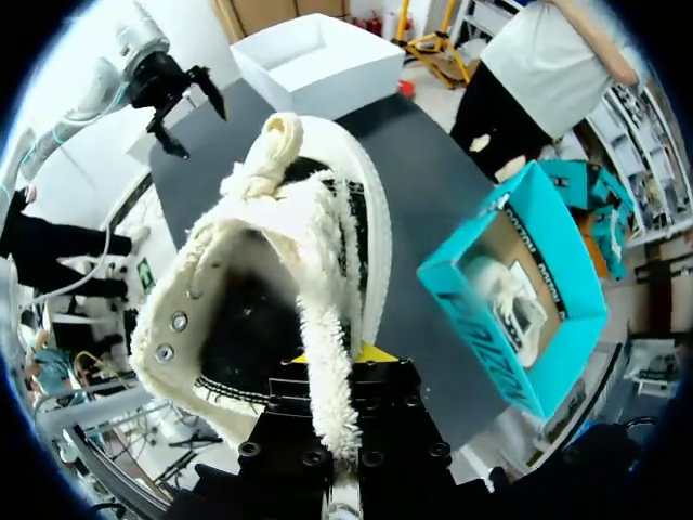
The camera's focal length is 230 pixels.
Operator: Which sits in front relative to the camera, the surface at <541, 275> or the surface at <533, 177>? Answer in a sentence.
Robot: The nearer one is the surface at <533, 177>.
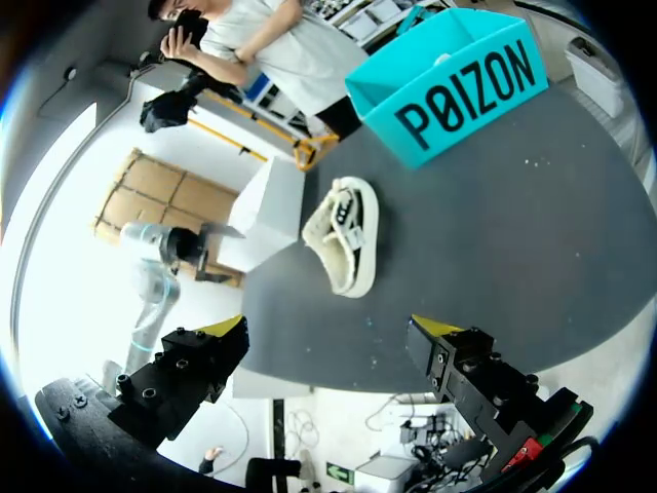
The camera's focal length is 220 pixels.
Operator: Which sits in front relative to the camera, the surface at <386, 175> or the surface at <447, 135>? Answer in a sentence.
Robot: The nearer one is the surface at <447, 135>.
